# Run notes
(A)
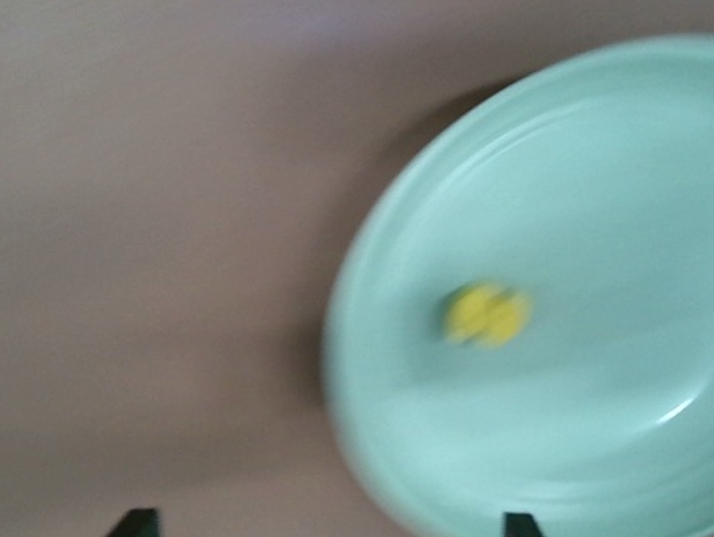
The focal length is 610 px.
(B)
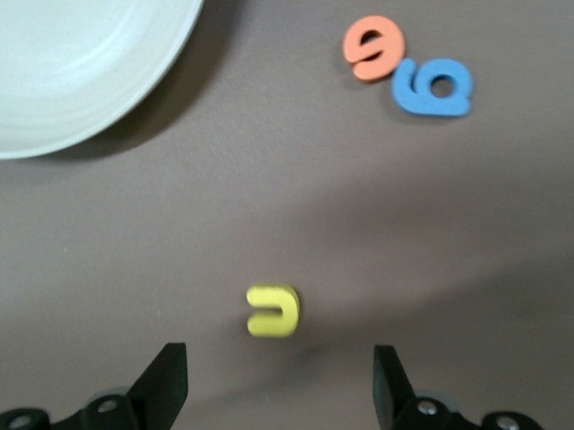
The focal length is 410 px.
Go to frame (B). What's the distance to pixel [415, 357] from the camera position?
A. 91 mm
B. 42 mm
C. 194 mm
C
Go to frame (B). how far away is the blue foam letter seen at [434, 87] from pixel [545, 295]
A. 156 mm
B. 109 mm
B
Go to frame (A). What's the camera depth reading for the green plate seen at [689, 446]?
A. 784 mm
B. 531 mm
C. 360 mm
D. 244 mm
D
